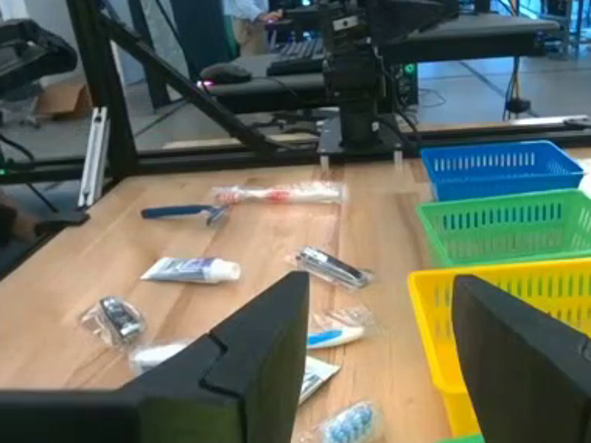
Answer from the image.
to point at the toothbrush at (352, 429) how must the gripper move in left right and up down
Answer in millimeters. Return JSON. Positive means right and down.
Answer:
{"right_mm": -5, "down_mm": 157}
how far forward along the gripper's axis is the toothbrush at (352, 429) relative to the finger tips
Answer in millimeters. Return JSON.
Answer:
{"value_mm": 118}
Should the end effector go left or right so it's aligned with the small toothpaste tube at (202, 271)? Return JSON.
Answer:
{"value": "left"}
How far forward until the jaws are level with the small toothpaste tube at (202, 271)? Answer in millimeters. Return JSON.
Answer:
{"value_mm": 304}
